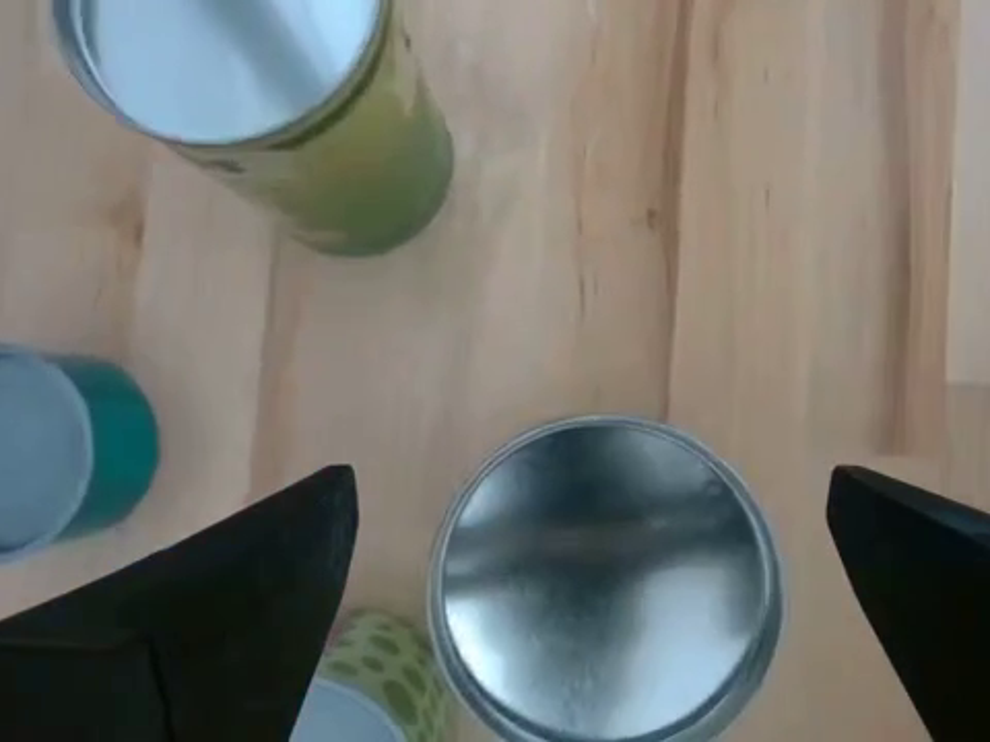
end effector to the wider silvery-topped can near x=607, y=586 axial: 10mm
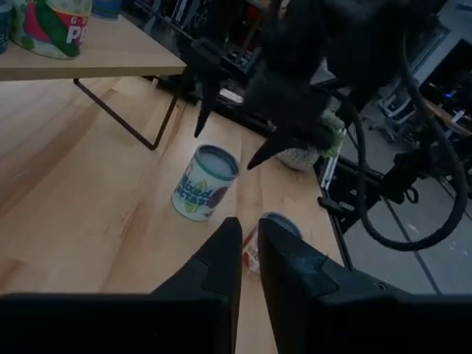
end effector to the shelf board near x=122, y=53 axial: 288mm
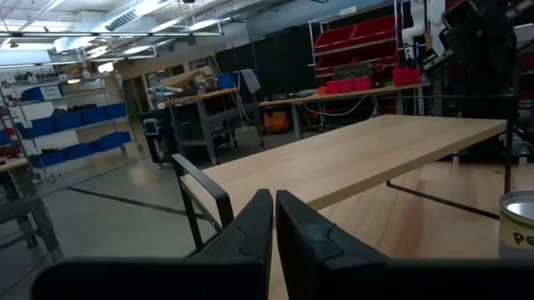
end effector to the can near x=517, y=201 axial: 148mm
